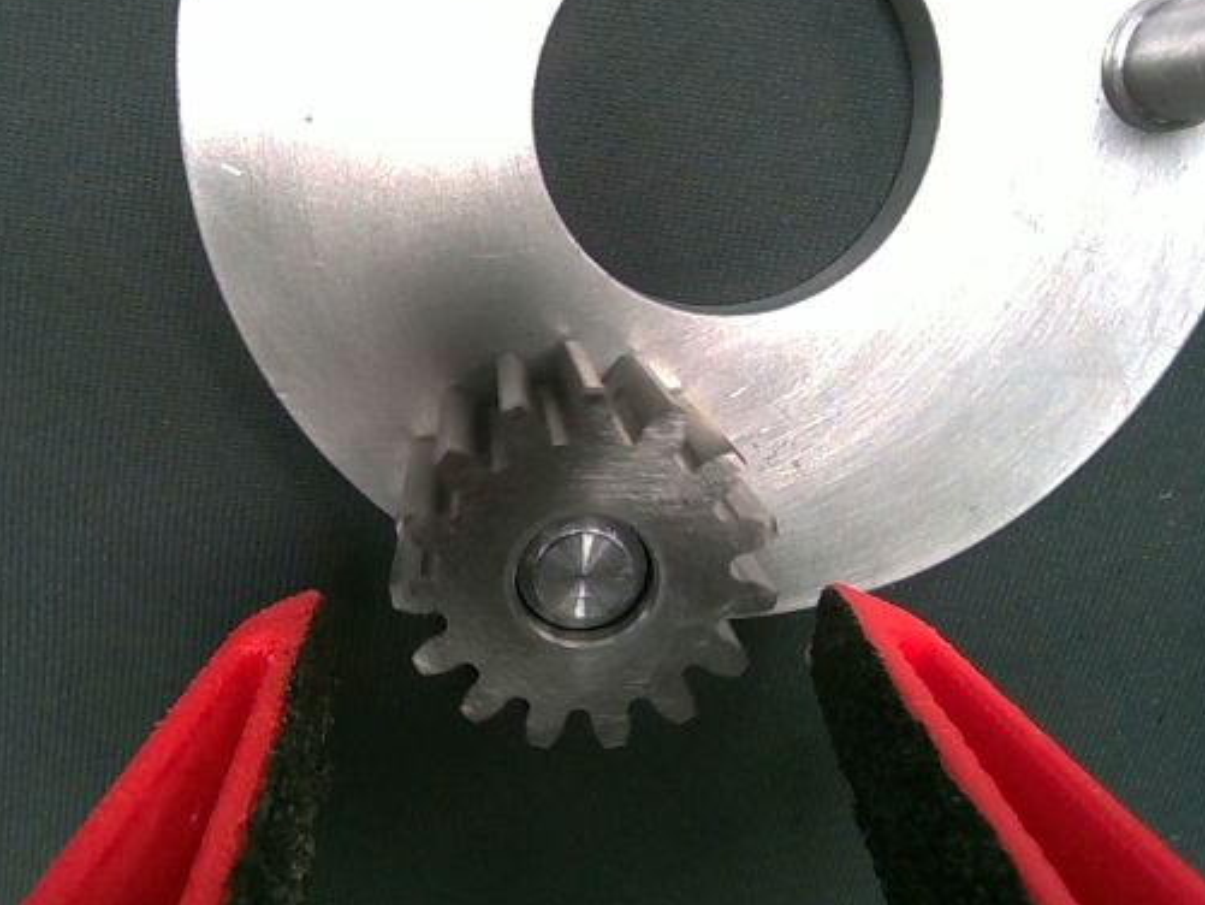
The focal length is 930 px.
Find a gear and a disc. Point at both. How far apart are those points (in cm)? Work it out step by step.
Gear: at (588, 571), depth ≈ 9.8 cm
Disc: at (369, 174), depth ≈ 11.3 cm
Offset in the image plane ≈ 5.2 cm
Depth offset = 11.3 − 9.8 = 1.5 cm
Distance = √(offset in the image plane² + depth offset²) = √(5.2² + 1.5²) = 5.4 cm
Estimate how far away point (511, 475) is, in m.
0.10
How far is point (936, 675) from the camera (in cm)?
8.0
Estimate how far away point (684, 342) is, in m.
0.12
